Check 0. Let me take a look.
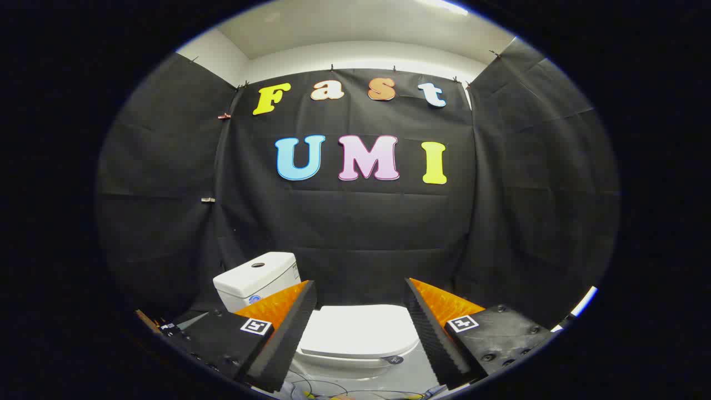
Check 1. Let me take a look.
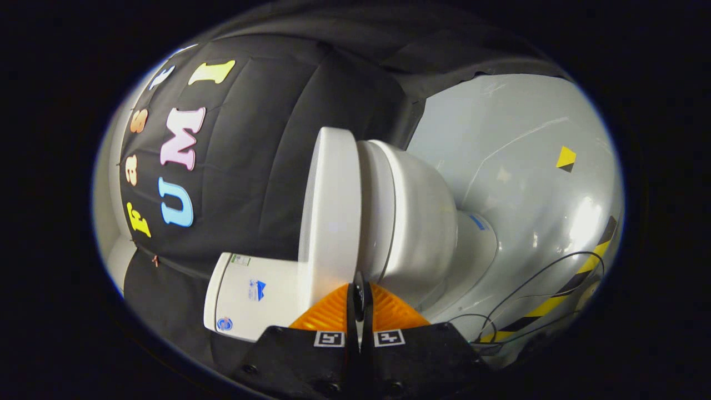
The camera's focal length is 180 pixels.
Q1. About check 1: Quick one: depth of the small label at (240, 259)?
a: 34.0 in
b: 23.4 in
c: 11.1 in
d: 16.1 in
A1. d: 16.1 in

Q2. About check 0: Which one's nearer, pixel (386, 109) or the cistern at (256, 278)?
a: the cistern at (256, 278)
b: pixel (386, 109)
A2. a: the cistern at (256, 278)

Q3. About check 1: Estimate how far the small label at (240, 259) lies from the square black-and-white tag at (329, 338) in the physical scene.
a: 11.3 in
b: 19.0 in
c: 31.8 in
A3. b: 19.0 in

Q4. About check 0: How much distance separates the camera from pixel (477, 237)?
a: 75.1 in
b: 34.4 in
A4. b: 34.4 in

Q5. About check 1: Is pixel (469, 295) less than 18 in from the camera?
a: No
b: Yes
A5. b: Yes

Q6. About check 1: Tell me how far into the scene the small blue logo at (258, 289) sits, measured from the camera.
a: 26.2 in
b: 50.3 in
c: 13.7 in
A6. c: 13.7 in

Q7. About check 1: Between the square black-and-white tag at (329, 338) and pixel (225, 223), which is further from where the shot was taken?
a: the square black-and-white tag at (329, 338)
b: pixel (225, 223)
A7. b: pixel (225, 223)

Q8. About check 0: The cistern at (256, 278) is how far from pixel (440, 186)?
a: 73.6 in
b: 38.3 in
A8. b: 38.3 in

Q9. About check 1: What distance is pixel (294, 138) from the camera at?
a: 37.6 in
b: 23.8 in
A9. b: 23.8 in

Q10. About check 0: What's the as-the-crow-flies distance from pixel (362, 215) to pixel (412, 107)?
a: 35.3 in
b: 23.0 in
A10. a: 35.3 in

